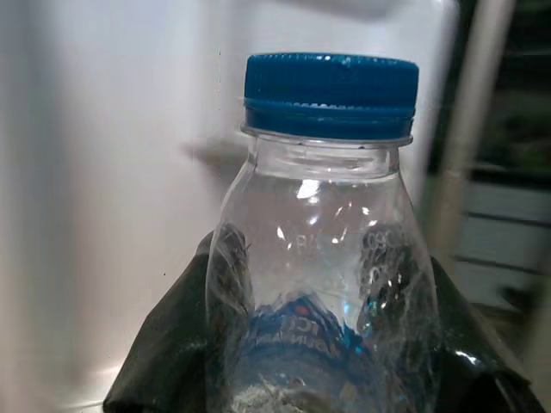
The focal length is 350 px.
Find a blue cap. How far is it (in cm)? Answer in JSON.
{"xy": [331, 83], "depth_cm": 5.7}
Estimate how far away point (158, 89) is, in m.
0.221
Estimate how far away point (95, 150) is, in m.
0.214
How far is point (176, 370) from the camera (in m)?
0.056
